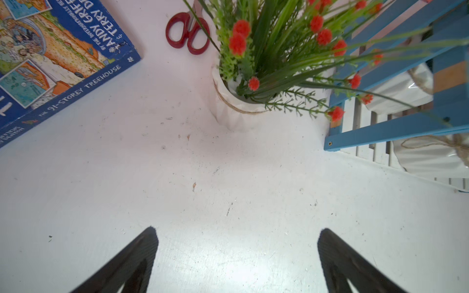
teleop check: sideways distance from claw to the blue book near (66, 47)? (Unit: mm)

198mm left

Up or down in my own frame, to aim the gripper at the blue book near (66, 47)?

up

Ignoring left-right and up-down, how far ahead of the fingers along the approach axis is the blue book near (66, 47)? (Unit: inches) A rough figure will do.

6in

